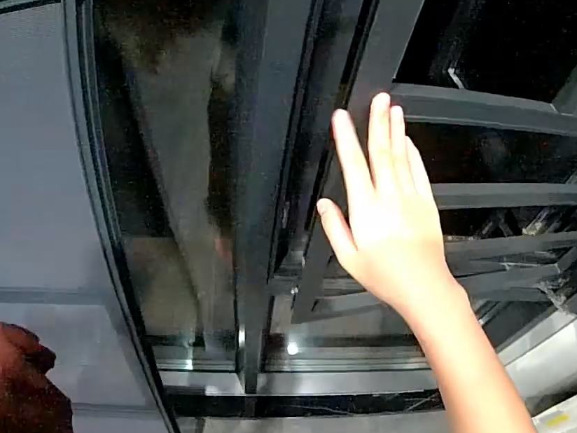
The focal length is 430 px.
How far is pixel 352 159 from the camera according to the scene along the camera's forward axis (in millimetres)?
298

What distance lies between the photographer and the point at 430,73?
3.299 ft

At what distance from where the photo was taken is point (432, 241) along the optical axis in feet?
0.989

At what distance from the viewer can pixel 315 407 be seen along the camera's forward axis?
1.260 metres

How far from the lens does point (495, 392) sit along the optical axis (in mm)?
276

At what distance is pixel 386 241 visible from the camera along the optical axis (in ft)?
0.966
